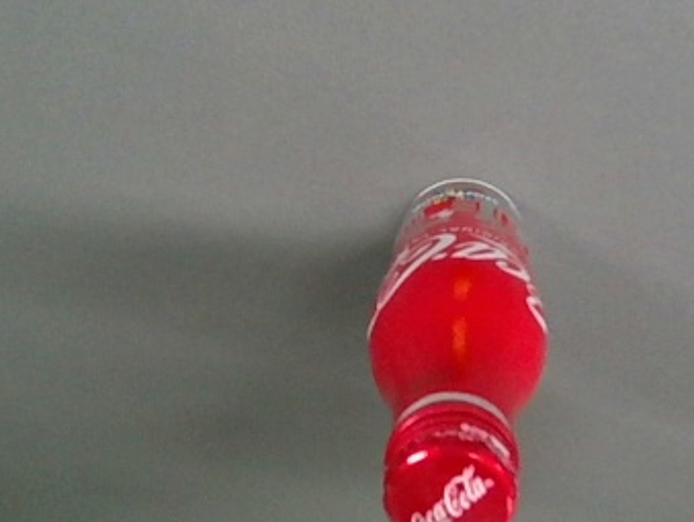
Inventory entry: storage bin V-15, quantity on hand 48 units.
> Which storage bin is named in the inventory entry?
V-15
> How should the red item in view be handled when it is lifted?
Grip its body gently and keep it upright.
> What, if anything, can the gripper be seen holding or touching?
Nothing; no gripper is visible.
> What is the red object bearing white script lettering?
A Coca-Cola bottle
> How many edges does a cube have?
Twelve edges
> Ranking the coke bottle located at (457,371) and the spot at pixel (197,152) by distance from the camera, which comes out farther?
spot at pixel (197,152)
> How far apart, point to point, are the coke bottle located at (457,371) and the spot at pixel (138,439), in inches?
9.1
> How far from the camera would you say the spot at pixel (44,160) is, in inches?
13.3
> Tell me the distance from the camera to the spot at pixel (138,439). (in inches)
14.6
